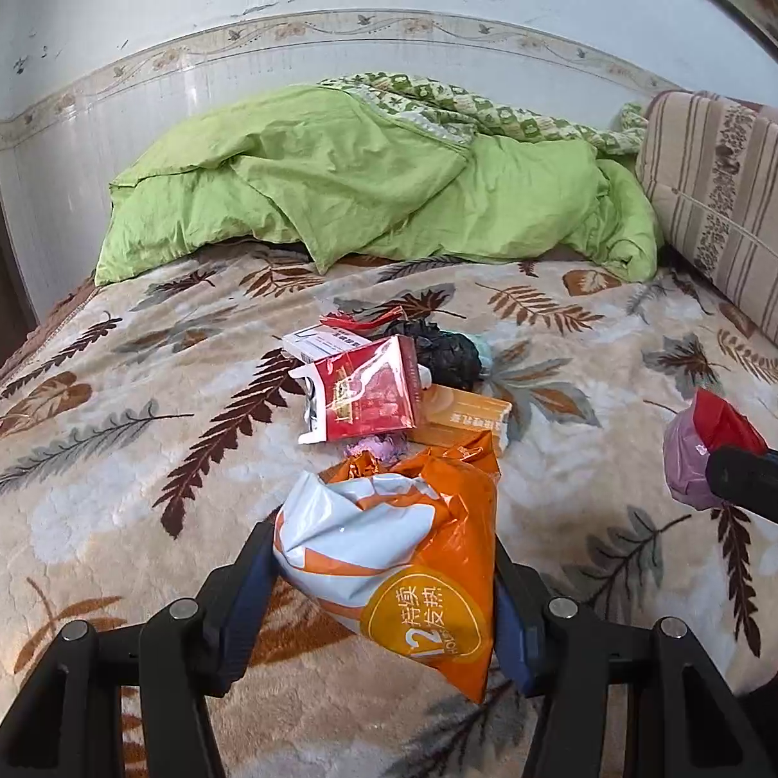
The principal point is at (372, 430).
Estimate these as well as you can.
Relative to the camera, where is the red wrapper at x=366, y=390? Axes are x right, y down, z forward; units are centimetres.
(-0.4, -2.3, 23.9)
